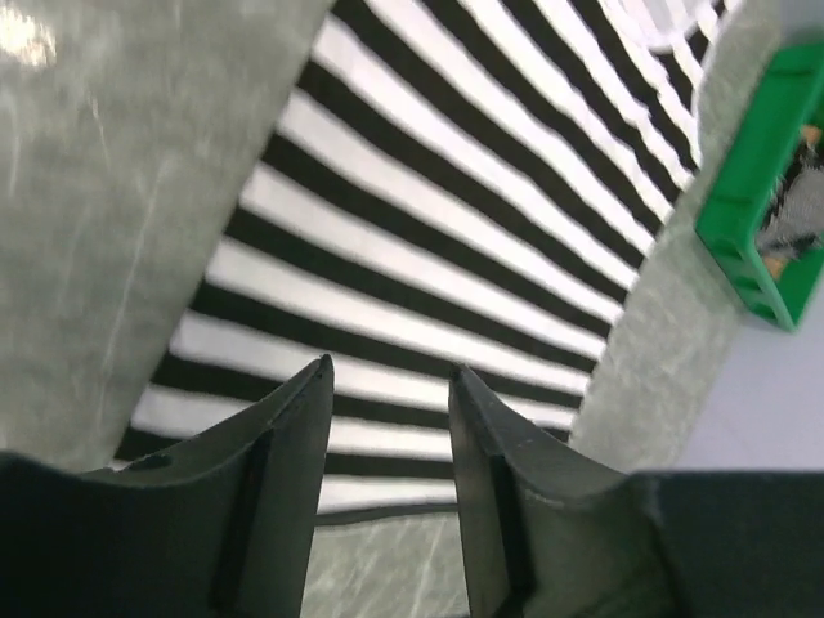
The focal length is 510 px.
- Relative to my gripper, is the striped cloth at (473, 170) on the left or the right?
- right
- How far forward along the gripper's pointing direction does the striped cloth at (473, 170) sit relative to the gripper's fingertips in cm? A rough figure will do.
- 19 cm
